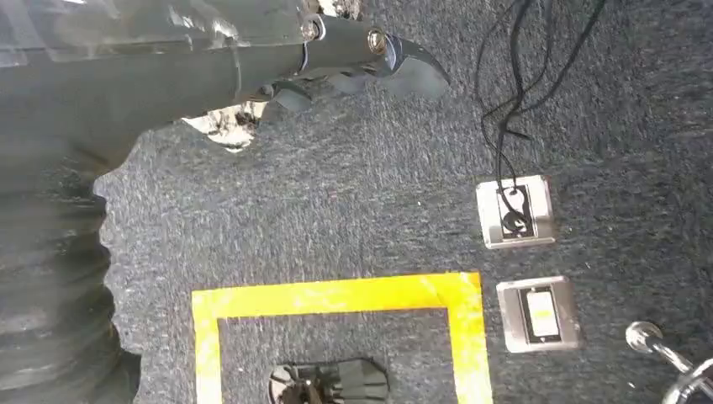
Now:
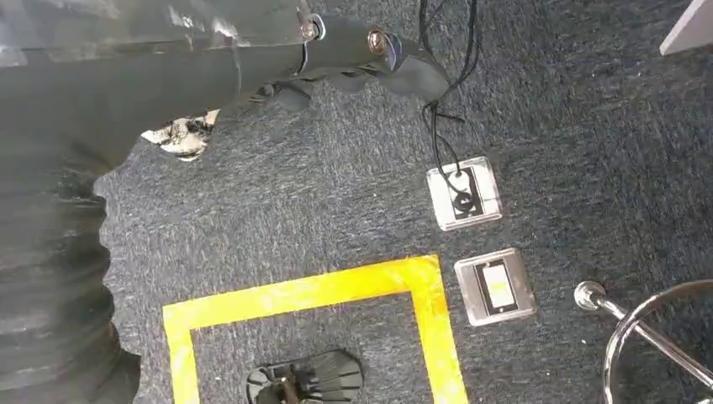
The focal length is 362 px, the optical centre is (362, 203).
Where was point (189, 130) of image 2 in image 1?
[238, 122]
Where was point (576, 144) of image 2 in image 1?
[647, 172]
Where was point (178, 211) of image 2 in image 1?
[215, 198]
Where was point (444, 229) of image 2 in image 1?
[489, 247]
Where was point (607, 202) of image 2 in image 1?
[676, 239]
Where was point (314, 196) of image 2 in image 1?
[354, 198]
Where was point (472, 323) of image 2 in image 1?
[510, 349]
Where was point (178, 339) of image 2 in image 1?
[205, 326]
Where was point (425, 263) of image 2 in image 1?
[465, 281]
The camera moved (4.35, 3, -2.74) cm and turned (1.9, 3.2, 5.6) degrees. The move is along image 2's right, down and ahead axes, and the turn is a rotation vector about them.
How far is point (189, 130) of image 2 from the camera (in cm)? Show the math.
In image 1: (238, 122)
Lens distortion: small
Without the rotation = (238, 122) rotated by (-1.9, -3.2, -5.6) degrees = (209, 147)
Disparity in x = 209 - 189 = 20 px
Pixels from centre = 209 - 362 = -153 px
Depth = (focal length * move right - pixels from centre * move ahead) / disparity = (362 * 4.35 - (-153) * (-2.74)) / 20 = (1574.7 - 419.22) / 20 = 1155.48 / 20 = 57.8 cm
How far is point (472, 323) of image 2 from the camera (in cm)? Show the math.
In image 1: (510, 349)
Lens distortion: small
Without the rotation = (510, 349) rotated by (-1.9, -3.2, -5.6) degrees = (503, 346)
Disparity in x = 503 - 472 = 31 px
Pixels from centre = 503 - 362 = 141 px
Depth = (focal length * move right - pixels from centre * move ahead) / disparity = (362 * 4.35 - 141 * (-2.74)) / 31 = (1574.7 - (-386.34)) / 31 = 1961.04 / 31 = 63.3 cm
